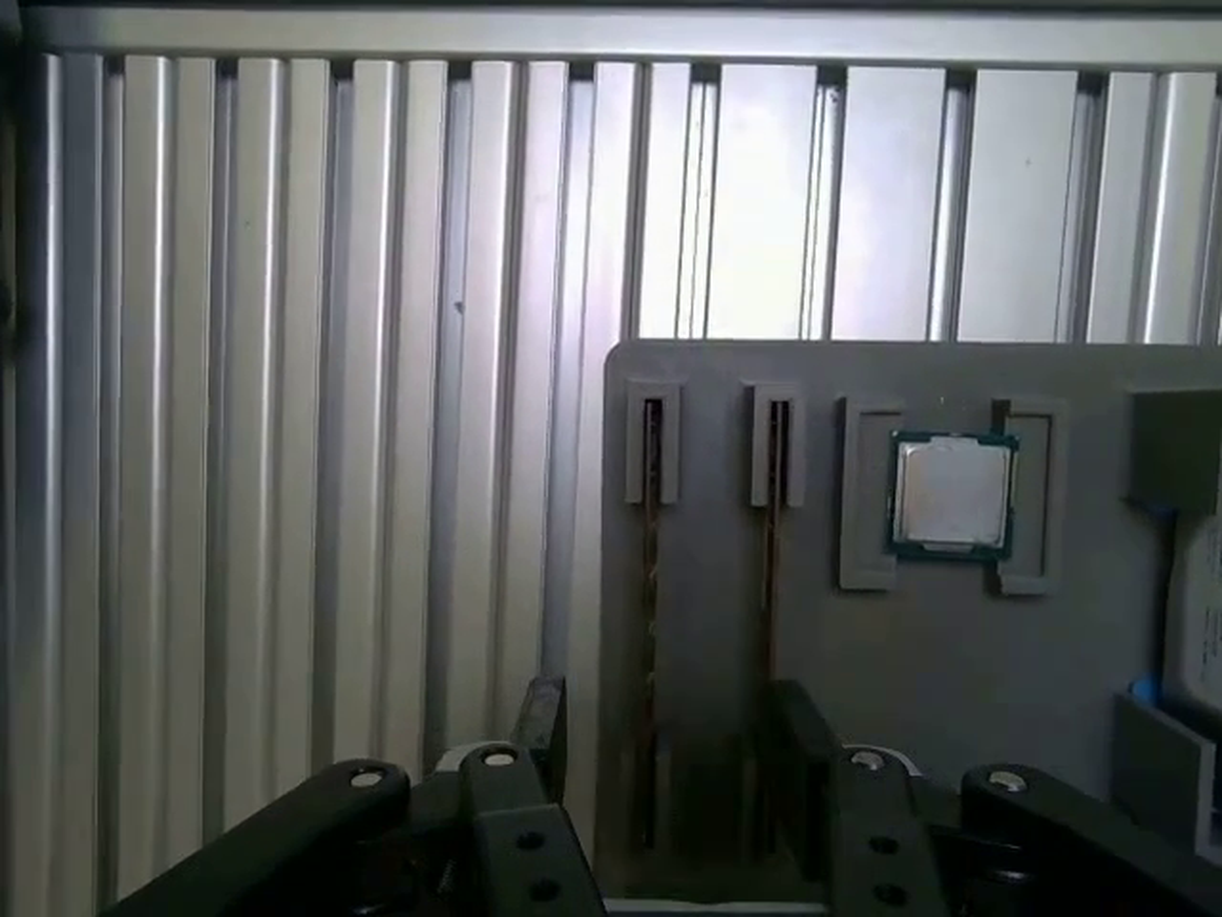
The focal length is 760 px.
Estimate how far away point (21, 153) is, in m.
0.26
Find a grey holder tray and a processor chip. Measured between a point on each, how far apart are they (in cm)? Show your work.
Grey holder tray: at (955, 707), depth ≈ 23.5 cm
Processor chip: at (951, 491), depth ≈ 22.0 cm
Difference in the image plane ≈ 6.9 cm
Depth difference = 23.5 - 22.0 = 1.5 cm
Total distance = √(difference in the image plane² + depth difference²) = √(6.9² + 1.5²) = 7.1 cm
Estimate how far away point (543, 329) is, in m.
0.25
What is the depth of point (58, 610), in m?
0.27
